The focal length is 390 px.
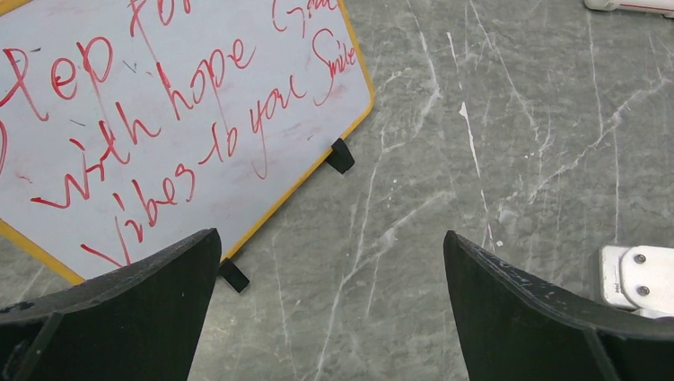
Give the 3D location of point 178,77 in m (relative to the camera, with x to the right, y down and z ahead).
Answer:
(-0.106, -0.075, 0.260)

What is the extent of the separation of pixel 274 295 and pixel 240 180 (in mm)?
104

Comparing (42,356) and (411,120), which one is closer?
(42,356)

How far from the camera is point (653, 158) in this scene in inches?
19.46

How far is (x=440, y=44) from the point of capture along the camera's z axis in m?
0.495

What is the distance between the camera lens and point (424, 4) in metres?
0.519

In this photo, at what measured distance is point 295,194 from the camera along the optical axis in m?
0.377

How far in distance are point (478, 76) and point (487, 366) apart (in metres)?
0.453

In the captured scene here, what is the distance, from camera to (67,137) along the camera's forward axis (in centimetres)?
22.4

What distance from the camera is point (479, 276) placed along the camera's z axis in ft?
0.350

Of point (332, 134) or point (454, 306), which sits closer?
point (454, 306)

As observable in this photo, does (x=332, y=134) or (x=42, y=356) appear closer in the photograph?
(x=42, y=356)

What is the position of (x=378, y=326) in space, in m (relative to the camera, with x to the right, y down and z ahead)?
(0.037, 0.121, 0.343)

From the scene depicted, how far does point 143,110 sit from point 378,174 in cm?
22.9

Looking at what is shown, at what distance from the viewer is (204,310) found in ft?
0.442

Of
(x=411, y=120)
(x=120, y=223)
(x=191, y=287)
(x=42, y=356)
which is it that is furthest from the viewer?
(x=411, y=120)

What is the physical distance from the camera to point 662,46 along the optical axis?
0.594 meters

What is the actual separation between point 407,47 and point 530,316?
1.493 ft

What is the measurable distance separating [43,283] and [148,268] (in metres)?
0.278

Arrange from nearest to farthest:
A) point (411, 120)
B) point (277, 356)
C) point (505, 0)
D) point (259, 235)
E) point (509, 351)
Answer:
1. point (509, 351)
2. point (277, 356)
3. point (259, 235)
4. point (411, 120)
5. point (505, 0)

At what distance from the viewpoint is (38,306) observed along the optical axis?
3.03 inches

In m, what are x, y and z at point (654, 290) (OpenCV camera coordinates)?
(0.188, 0.059, 0.220)

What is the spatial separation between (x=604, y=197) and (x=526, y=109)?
0.461 ft
